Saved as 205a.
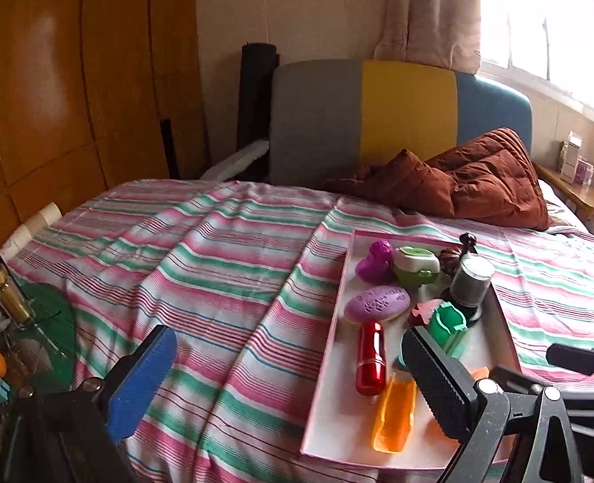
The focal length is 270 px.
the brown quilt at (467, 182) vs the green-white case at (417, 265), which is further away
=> brown quilt
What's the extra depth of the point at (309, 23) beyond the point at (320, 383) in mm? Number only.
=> 788
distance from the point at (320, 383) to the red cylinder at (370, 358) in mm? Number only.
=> 50
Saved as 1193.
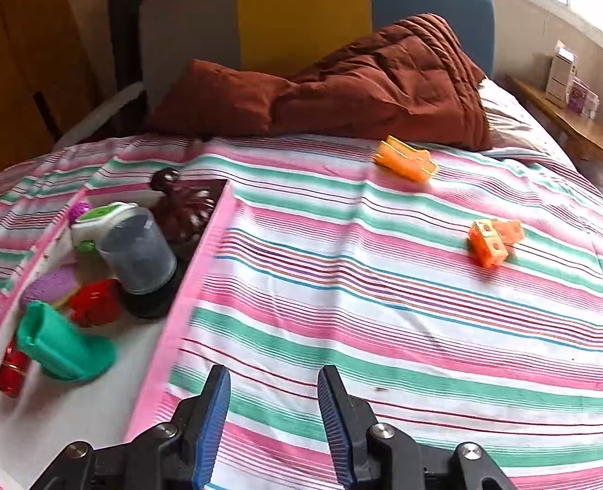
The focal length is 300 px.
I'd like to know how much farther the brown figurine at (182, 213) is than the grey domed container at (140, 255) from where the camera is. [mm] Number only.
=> 50
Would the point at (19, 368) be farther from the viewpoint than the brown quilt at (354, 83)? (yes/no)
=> No
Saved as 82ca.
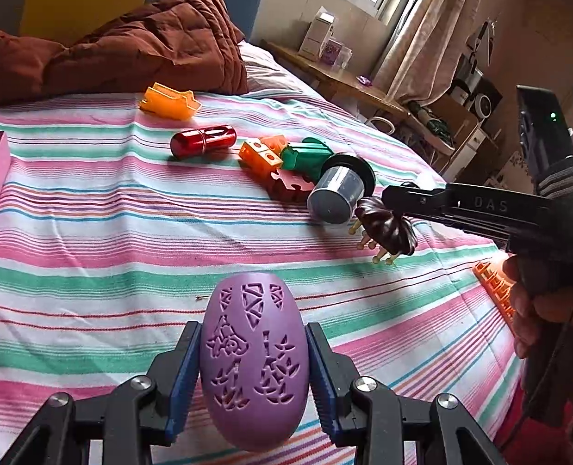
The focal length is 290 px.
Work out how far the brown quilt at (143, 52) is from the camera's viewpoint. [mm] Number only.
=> 275
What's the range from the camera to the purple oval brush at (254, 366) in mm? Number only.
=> 84
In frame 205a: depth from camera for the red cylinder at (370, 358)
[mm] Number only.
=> 208
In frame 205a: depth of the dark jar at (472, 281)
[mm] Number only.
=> 236
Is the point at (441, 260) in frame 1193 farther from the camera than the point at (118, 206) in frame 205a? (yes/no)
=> No
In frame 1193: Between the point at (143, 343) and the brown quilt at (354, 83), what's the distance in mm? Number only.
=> 367
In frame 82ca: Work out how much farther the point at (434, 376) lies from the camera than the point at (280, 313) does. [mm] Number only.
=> 82
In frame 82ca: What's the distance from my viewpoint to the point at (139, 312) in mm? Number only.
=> 128
